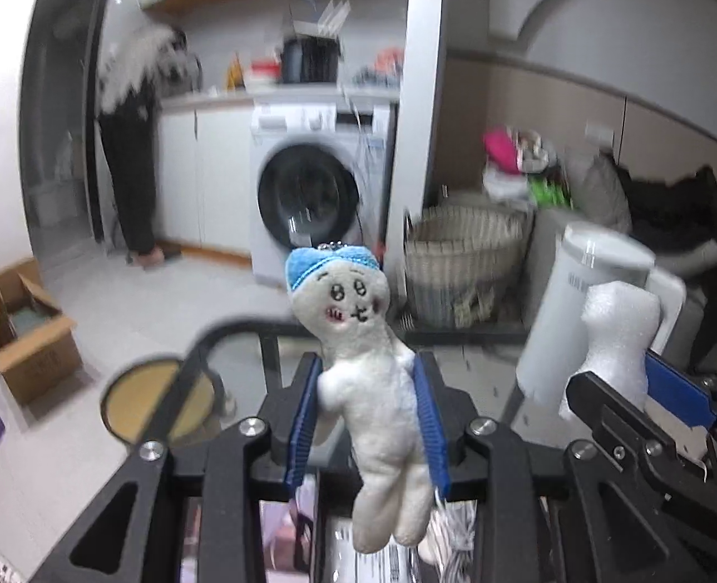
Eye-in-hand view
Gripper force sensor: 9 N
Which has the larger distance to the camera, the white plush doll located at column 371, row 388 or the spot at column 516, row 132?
The spot at column 516, row 132
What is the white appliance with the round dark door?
A washing machine
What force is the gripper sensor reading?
The gripper force sensor reads 9 N.
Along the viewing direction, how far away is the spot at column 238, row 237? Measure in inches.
64.4 inches
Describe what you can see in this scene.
A gripper with blue pads is holding a small plush toy above a glass-topped table in a home. Behind it are a front-loading washing machine, white cabinets and a woven basket, and a person in dark trousers stands at the counter on the left. A white pitcher is on the right, and an open cardboard box is on the floor at the left.
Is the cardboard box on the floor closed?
No, the cardboard box is open.
